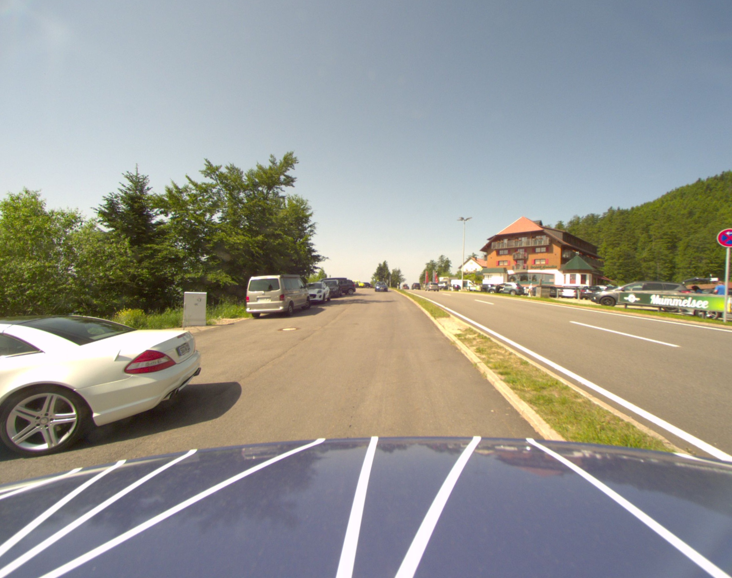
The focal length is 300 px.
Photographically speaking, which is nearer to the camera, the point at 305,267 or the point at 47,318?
the point at 47,318

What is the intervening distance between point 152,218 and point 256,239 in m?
5.83

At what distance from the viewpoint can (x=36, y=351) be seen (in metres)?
3.18

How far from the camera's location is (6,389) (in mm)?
2891

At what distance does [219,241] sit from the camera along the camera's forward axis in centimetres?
1613

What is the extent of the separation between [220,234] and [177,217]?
250cm

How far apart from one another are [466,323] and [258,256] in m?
13.3

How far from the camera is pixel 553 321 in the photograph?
11.1 meters

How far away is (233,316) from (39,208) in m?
8.15

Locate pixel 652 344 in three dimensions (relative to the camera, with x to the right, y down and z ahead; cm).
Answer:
(705, 136, 722)

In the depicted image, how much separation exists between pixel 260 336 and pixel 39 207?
418 inches

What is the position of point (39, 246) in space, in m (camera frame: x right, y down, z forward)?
(-12.21, -1.61, 11.75)

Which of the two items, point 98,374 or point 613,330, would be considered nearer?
point 98,374

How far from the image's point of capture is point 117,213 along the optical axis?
15.9m

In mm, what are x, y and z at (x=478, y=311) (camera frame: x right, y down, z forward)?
(5699, 1108, 15038)

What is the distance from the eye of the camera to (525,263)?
2940 inches

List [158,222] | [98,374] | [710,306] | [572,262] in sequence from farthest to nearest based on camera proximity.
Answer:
[572,262] → [158,222] → [710,306] → [98,374]

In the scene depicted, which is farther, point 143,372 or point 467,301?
point 467,301

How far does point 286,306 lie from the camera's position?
553 inches

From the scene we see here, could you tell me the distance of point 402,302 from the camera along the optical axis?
21.1 meters

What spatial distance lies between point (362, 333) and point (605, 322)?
29.4 feet

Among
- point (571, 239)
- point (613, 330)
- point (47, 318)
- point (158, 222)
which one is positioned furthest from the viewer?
point (571, 239)

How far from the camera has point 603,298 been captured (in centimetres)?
1773
